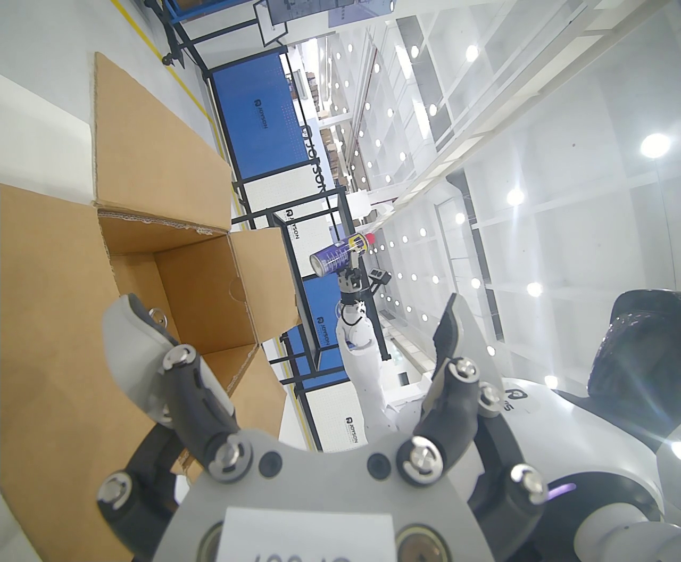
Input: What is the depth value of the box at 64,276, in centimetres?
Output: Approximately 14.3 centimetres
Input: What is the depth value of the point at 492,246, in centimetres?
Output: Approximately 489.7 centimetres
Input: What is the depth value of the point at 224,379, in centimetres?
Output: Approximately 37.0 centimetres
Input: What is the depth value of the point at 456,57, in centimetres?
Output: Approximately 397.7 centimetres
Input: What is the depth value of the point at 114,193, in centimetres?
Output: Approximately 19.7 centimetres
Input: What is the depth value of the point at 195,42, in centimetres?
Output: Approximately 234.7 centimetres
